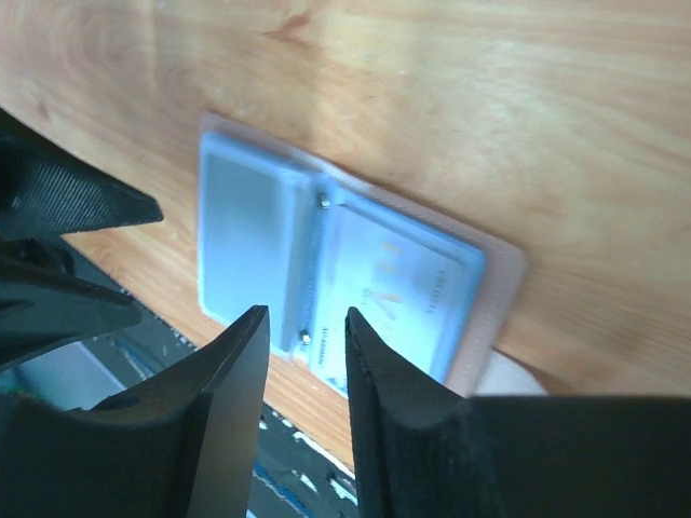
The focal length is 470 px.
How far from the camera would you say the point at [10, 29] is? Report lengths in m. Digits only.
0.323
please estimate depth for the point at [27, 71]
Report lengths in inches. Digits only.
12.9
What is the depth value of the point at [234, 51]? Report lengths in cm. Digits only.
19.2
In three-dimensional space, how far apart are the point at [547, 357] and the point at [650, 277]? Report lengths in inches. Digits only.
1.6
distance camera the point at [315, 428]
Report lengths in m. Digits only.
0.253
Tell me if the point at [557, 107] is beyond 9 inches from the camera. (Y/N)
N.
